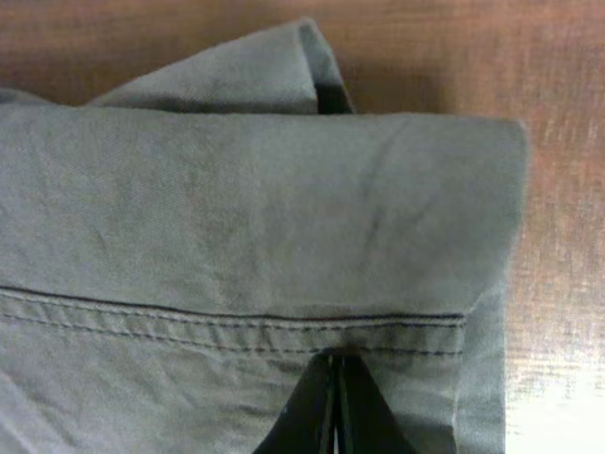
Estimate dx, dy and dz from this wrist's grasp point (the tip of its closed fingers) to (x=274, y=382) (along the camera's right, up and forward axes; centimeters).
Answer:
(-1.5, -0.6, 1.3)

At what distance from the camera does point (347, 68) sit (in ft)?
0.323

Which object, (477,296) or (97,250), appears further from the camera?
(97,250)

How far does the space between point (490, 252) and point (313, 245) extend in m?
0.041

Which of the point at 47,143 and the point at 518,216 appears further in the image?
the point at 47,143

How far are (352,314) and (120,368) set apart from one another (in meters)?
0.069

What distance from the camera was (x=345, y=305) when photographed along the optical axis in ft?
0.329

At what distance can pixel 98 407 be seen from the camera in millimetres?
124

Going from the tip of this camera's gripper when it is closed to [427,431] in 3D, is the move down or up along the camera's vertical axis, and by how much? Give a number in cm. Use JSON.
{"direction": "down", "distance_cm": 1.7}

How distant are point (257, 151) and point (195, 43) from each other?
0.113 ft

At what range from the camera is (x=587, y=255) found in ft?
0.291

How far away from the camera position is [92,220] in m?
0.114

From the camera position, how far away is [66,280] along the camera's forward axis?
0.120 m

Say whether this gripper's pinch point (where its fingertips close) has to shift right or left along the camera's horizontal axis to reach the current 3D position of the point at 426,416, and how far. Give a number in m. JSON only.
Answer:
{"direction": "right", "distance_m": 0.024}

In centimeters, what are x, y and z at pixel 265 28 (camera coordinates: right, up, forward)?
(-0.9, 5.0, 10.3)

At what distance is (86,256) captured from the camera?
0.383ft

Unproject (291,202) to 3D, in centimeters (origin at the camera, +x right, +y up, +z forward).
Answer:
(-0.2, 0.6, 10.0)

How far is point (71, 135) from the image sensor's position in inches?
4.35

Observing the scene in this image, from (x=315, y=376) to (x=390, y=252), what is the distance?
0.109ft

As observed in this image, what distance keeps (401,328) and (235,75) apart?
0.237 ft

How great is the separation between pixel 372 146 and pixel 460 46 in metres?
0.032

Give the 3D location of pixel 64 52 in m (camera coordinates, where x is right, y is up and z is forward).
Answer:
(-0.064, 0.048, 0.116)

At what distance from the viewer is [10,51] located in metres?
0.120

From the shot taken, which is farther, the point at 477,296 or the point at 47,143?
the point at 47,143

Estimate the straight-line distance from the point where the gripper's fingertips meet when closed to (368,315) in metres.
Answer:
0.016
